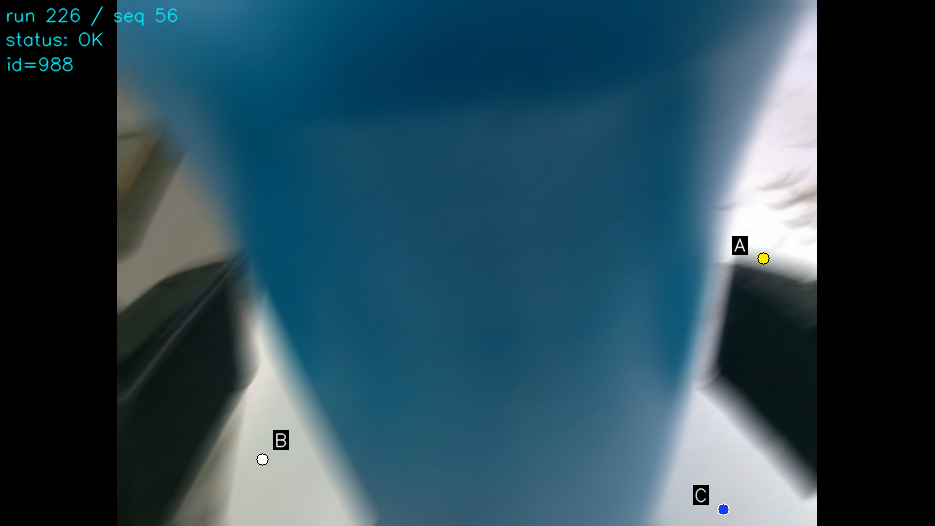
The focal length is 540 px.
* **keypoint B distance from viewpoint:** 17.5 cm.
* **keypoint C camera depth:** 15.5 cm.
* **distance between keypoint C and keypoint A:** 10.2 cm.
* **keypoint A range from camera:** 21.6 cm.
